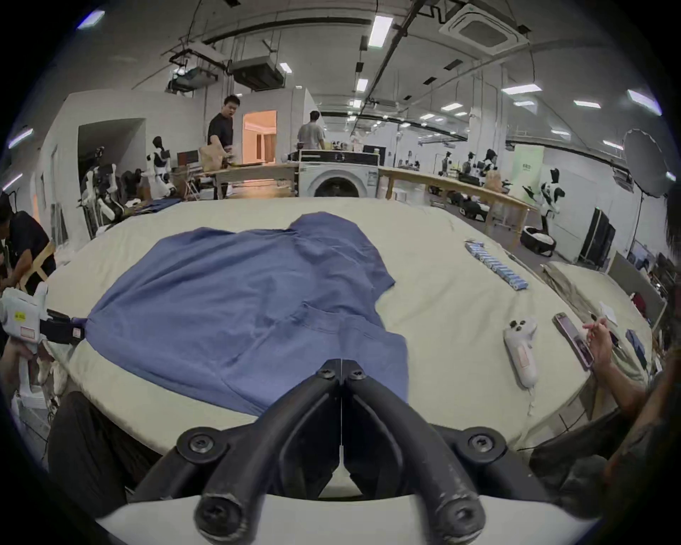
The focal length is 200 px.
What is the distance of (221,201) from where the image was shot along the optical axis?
975 mm

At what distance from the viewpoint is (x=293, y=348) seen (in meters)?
0.221

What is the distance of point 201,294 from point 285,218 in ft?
1.478

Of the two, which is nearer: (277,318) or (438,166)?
(277,318)

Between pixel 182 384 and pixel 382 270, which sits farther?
pixel 382 270

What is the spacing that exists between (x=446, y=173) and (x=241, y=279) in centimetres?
682.6

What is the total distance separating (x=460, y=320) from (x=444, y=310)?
0.033 meters

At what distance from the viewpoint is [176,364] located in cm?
17.6

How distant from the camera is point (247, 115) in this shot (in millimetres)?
4583

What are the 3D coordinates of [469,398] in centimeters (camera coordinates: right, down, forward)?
(15.1, 14.7, 17.5)

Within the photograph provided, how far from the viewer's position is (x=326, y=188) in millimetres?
1452

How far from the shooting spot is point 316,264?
39.4 centimetres

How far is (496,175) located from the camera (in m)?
1.716

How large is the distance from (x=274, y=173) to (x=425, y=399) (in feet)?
5.609

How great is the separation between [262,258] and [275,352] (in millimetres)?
242

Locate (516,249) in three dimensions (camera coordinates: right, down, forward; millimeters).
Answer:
(2738, -367, 2338)

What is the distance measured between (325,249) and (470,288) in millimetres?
325

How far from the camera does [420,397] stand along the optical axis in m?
0.183

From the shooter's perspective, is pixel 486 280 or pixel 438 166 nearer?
pixel 486 280

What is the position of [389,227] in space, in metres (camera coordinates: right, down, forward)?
(0.163, -0.153, 0.653)

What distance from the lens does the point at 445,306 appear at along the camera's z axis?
12.68 inches

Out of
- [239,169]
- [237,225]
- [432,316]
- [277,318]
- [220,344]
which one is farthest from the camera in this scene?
[239,169]

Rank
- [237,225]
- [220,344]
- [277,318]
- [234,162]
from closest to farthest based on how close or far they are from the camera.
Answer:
[220,344] → [277,318] → [237,225] → [234,162]
